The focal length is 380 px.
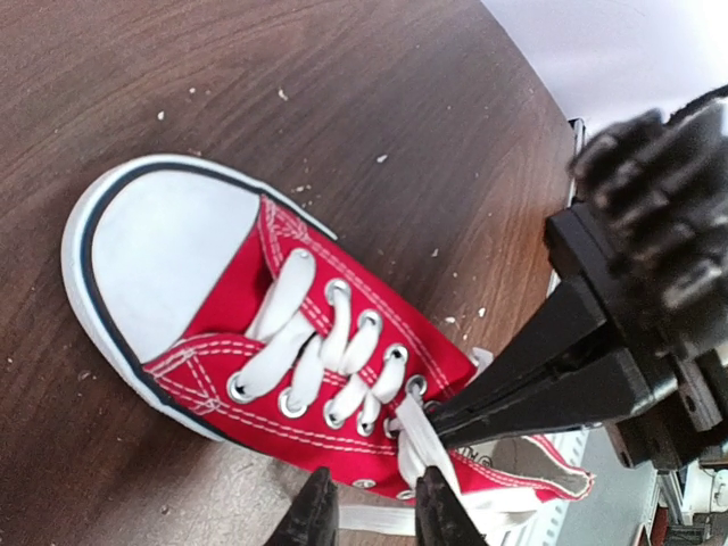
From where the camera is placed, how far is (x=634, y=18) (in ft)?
1.127

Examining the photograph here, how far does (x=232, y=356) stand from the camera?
102 mm

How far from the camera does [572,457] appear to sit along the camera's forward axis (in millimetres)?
291

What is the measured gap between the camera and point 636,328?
94 mm

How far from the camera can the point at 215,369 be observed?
0.325ft

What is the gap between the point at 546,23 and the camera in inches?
15.53

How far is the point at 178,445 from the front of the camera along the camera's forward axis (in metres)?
0.123

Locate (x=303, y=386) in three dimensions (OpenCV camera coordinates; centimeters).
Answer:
(-2.1, 3.1, 11.2)

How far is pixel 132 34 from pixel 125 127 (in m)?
0.057

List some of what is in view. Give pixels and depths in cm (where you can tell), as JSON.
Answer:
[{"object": "white lace", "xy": [381, 522]}, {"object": "shoe", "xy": [229, 307], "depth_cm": 10.8}]

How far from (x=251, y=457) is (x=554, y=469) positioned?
144mm

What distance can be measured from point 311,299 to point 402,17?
272mm

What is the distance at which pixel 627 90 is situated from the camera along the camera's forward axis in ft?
1.421

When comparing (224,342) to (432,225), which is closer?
(224,342)

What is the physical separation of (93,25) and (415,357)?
0.215 meters

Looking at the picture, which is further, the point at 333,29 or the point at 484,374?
the point at 333,29

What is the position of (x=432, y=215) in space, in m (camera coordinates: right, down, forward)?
(0.037, -0.043, 0.233)

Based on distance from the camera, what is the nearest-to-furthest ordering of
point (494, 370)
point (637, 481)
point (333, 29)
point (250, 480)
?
point (494, 370) → point (250, 480) → point (333, 29) → point (637, 481)
